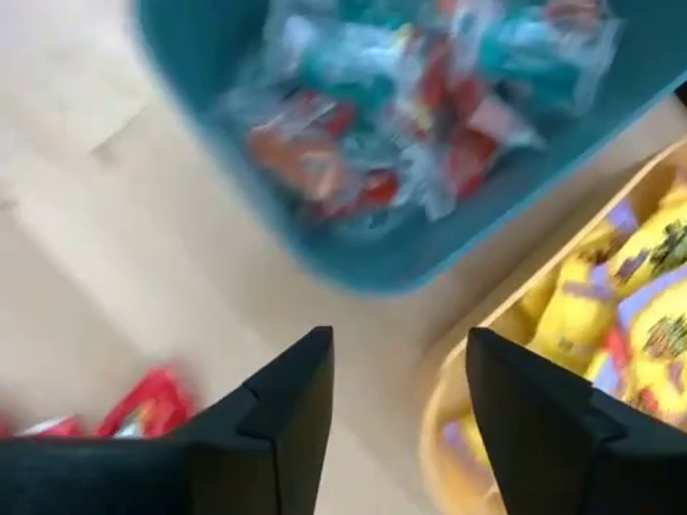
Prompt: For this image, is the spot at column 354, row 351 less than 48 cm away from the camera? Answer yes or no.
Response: yes

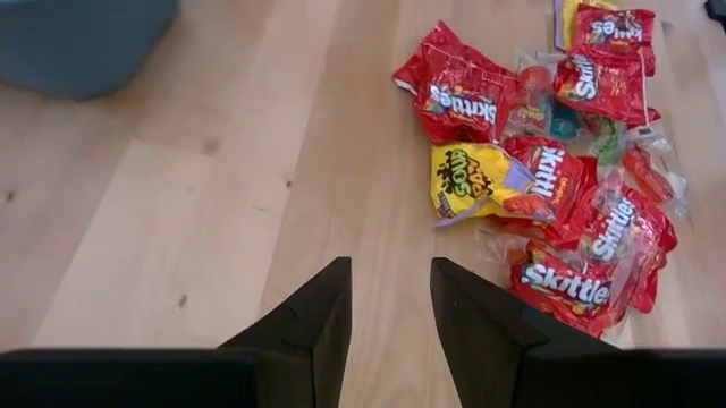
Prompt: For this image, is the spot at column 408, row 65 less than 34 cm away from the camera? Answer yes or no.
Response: yes

